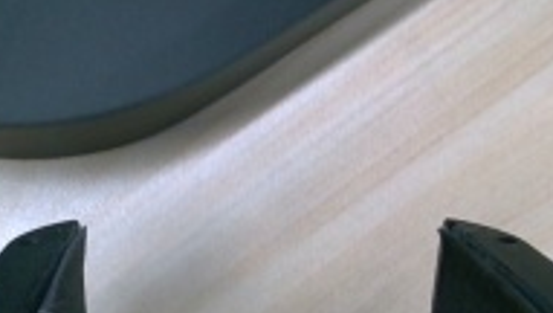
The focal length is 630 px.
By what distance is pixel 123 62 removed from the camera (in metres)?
0.148

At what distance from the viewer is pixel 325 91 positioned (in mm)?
157

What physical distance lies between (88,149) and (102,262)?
2.6cm

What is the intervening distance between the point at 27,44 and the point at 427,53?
0.317 feet

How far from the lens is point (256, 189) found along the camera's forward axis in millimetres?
148

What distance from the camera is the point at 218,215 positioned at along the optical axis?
145 mm

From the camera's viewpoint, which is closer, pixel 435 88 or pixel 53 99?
pixel 53 99

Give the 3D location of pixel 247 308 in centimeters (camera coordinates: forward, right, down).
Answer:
(14.2, -0.7, 3.5)

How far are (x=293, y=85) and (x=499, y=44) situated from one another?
54 millimetres

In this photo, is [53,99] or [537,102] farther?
[537,102]

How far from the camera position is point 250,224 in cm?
14.6

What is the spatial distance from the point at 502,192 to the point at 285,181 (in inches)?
2.12

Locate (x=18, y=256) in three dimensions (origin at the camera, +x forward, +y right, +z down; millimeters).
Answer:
(83, -36, 14)

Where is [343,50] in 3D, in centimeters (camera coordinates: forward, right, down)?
(16.0, 1.6, -2.5)

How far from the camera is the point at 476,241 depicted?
9.4 cm

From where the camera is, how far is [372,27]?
163 millimetres

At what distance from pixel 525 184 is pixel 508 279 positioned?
8.4 centimetres

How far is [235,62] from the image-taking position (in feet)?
0.433

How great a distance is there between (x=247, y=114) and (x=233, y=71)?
0.71 inches

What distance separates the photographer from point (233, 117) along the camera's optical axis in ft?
0.493
